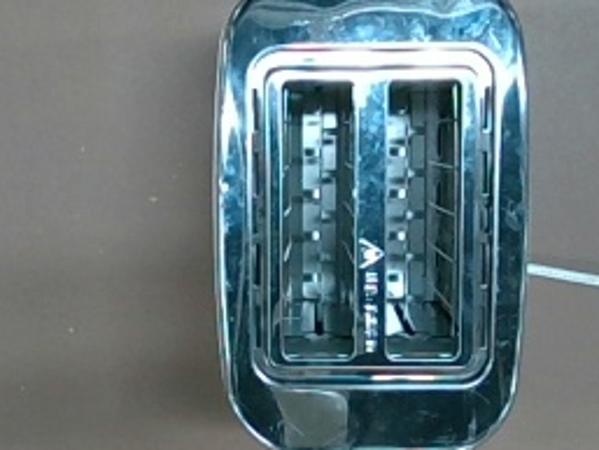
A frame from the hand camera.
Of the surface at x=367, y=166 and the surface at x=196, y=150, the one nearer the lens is the surface at x=367, y=166.
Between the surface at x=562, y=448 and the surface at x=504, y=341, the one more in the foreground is the surface at x=504, y=341.
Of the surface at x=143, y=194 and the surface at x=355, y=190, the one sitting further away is the surface at x=143, y=194.
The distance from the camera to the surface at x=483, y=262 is 0.456 metres.
